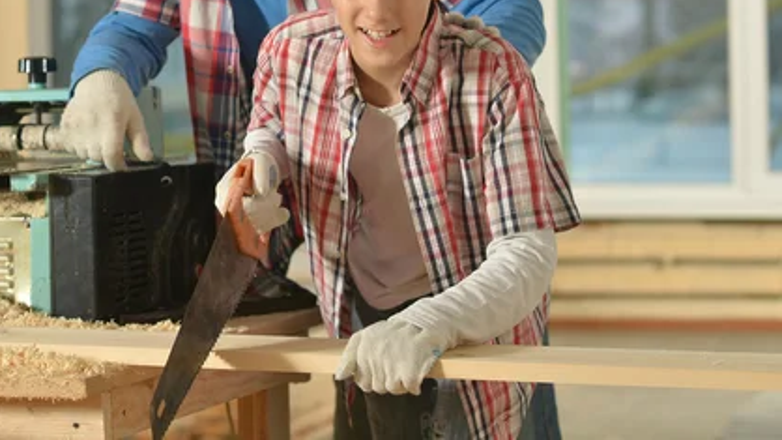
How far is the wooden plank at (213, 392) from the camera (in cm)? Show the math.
Edges: (112, 406), (290, 406)
Physical size ≈ 18.4 cm
Size in the image = 290 - 112 = 178 px
Focal length ≈ 3710 px
Distance from the camera = focal length · physical size / size in the image = 3710 · 18.4 / 178 = 383.5 cm
